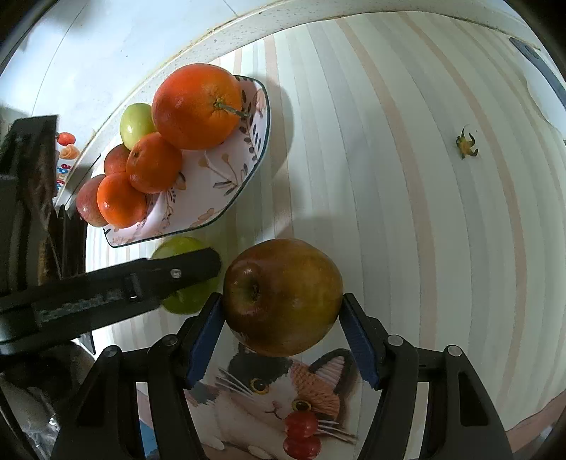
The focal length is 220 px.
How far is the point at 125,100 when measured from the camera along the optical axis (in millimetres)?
252

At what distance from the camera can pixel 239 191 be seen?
14.0cm

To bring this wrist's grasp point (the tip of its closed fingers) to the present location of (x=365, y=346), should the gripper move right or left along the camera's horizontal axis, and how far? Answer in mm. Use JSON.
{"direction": "right", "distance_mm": 31}

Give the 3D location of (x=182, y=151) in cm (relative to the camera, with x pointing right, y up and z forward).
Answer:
(-10.4, 9.3, 20.0)

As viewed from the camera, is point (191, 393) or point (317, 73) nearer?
point (317, 73)

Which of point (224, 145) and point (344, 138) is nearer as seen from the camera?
point (344, 138)

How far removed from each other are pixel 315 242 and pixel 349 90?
0.433 ft

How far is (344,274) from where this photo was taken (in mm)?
137

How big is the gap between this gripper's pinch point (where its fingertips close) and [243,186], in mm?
77

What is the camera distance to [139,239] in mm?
185

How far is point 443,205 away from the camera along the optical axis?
0.114m

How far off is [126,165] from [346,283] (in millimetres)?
226

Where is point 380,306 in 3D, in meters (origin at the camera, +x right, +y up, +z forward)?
(0.063, -0.042, 0.126)

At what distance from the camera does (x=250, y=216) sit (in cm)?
16.8

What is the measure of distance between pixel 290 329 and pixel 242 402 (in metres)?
0.133

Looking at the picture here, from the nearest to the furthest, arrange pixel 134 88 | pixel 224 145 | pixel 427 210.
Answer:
pixel 427 210 → pixel 224 145 → pixel 134 88

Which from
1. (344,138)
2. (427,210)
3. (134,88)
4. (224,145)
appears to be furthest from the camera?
(134,88)

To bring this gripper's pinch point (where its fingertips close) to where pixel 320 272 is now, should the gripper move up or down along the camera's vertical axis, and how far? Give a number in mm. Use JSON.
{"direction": "up", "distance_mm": 22}

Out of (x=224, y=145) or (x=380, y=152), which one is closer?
(x=380, y=152)

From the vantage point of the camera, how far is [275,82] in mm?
174

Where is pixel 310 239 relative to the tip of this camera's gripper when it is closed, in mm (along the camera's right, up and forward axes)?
(18, 37, 19)

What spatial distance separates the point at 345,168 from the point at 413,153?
52mm

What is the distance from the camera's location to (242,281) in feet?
0.331

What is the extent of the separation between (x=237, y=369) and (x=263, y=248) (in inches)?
4.83

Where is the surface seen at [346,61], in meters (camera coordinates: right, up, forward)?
(0.061, 0.168, 0.147)

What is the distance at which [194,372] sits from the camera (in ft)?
0.205

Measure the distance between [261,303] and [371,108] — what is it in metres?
0.158
